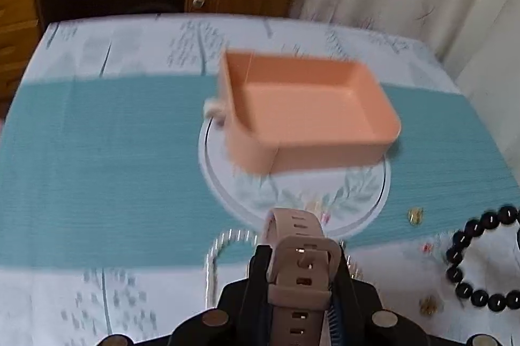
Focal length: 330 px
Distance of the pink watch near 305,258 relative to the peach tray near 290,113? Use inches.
Around 11.1 inches, point to point.
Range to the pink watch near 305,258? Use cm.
Looks like 9.9 centimetres.
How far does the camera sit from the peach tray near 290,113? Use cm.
Somewhere near 36.5 centimetres.
